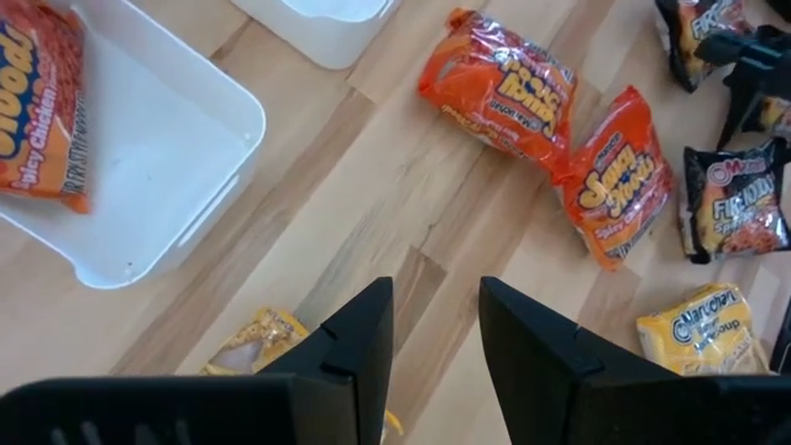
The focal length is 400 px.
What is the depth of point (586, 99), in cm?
42.5
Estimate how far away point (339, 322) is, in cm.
7.8
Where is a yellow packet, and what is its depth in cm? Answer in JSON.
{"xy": [698, 341], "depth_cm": 36.0}
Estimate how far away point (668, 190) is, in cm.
38.4
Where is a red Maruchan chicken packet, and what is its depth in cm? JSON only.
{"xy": [496, 82], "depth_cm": 33.2}
